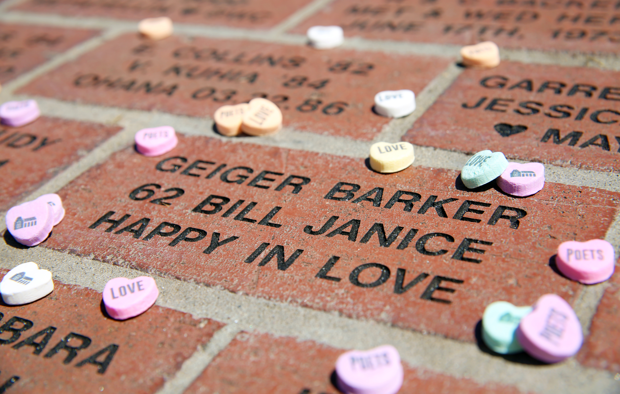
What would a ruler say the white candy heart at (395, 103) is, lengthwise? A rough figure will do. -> Estimated 17 millimeters.
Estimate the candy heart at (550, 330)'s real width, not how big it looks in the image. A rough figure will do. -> That'd be about 19 millimeters.
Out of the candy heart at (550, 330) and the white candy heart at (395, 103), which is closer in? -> It's the candy heart.
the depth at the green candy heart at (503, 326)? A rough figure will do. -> Looks like 225 millimeters.
